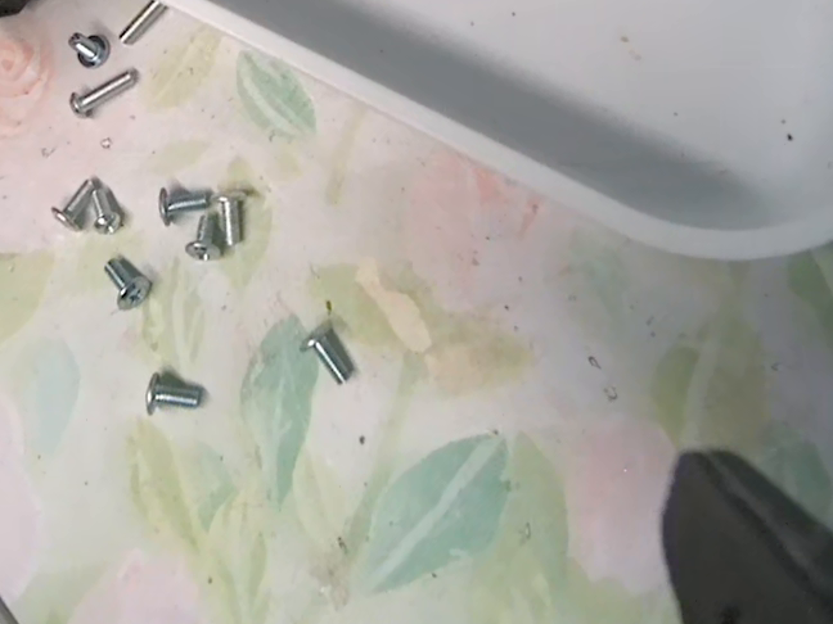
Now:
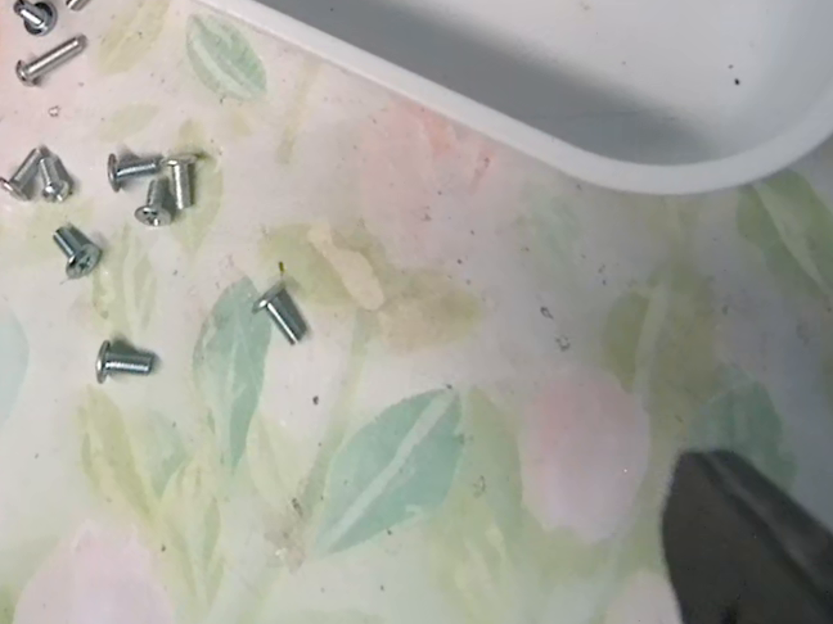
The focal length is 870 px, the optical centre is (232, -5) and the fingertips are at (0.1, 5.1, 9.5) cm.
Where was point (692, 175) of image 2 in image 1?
[746, 240]
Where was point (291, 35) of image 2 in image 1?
[337, 81]
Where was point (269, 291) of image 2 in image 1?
[316, 330]
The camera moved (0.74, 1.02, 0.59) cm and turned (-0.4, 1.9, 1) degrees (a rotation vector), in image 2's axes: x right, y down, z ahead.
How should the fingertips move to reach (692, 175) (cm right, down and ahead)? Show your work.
Same point in image 1: (746, 240)
Lens distortion: small, but non-square pixels can throw off triangulation
Estimated depth ≈ 18.5 cm
Right of the camera ≈ 9.8 cm
Down from the camera ≈ 3.6 cm
From the fingertips = (right, down, depth) - fingertips = (9.8, 3.6, 18.5) - (0.1, 5.1, 9.5) = (9.7, -1.5, 9.0) cm
Between the fingers? no
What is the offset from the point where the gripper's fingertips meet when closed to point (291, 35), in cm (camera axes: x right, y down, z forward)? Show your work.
Same point in image 1: (337, 81)
Lens distortion: small
Corrected for the turn = (337, 81) rotated by (0.4, -1.9, -1) degrees = (309, 73)
Disparity in y = 73 - 35 = 38 px
Pixels from centre = 73 - (-5) = 78 px
Depth = (focal length · move down - pixels from centre · move ahead) / disparity = (870 · 1.02 - 78 · 0.59) / 38 = (887.4 - 46.02) / 38 = 841.38 / 38 = 22.1 cm
Right of the camera = (x - centre x) · depth / focal length = (291 - 232) · 22.1 / 870 = 1.5 cm
Down from the camera = (y - centre y) · depth / focal length = (35 - (-5)) · 22.1 / 870 = 1.0 cm
From the fingertips = (right, down, depth) - fingertips = (1.5, 1.0, 22.1) - (0.1, 5.1, 9.5) = (1.4, -4.1, 12.6) cm
Between the fingers? no
